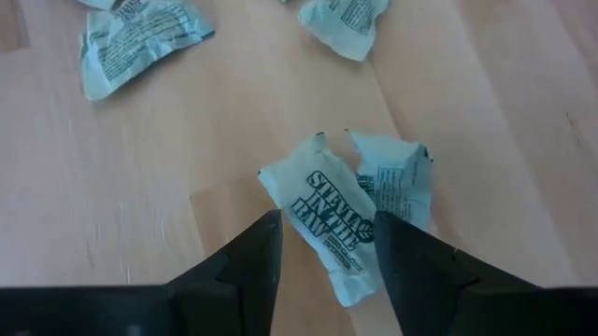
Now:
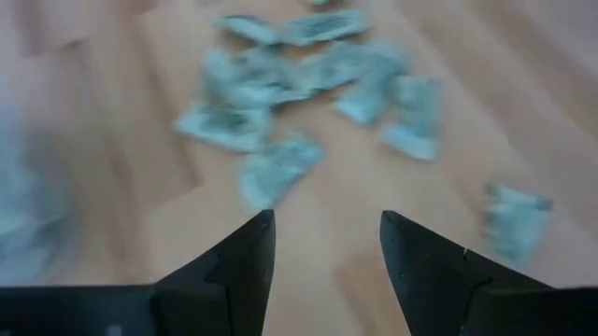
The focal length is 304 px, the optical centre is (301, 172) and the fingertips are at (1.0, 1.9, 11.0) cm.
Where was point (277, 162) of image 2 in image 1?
[137, 29]
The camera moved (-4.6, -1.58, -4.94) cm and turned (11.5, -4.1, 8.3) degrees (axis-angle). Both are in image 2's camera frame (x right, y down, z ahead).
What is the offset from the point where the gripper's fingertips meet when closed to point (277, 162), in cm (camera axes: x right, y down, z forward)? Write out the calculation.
Match in image 1: (137, 29)
Lens distortion: small
With the camera's turn undone = (137, 29) rotated by (-11.5, 4.1, -8.3) degrees = (160, 122)
Parallax in x = 160 - 277 = -117 px
Pixels from centre = 160 - 301 = -141 px
Depth = (focal length * move right - pixels from centre * move ahead) / parallax = (304 * (-4.6) - (-141) * (-4.94)) / (-117) = (-1398.4 - 696.54) / (-117) = -2094.94 / (-117) = 17.9 cm
Right of the camera = (x - centre x) * depth / focal length = (277 - 301) * 17.9 / 304 = -1.4 cm
Down from the camera = (y - centre y) * depth / focal length = (162 - 172) * 17.9 / 304 = -0.6 cm
Offset = (right, down, depth) - fingertips = (-1.4, -0.6, 17.9) - (1.0, 1.9, 11.0) = (-2.4, -2.5, 6.9) cm
Between the fingers? no
